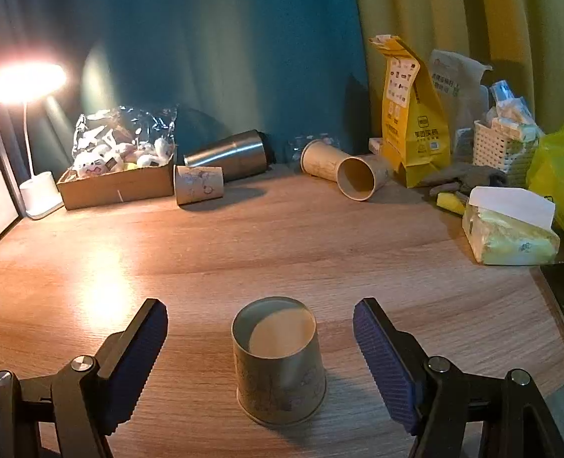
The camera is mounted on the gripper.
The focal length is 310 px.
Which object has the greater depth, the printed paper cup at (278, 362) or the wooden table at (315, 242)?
The wooden table
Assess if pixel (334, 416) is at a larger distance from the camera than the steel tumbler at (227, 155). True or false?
False
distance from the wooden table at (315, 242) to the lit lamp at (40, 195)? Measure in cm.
60.3 cm
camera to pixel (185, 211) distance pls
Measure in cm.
50.0 cm
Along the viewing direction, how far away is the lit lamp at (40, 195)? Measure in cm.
53.0 cm
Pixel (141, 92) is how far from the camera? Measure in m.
0.555 m
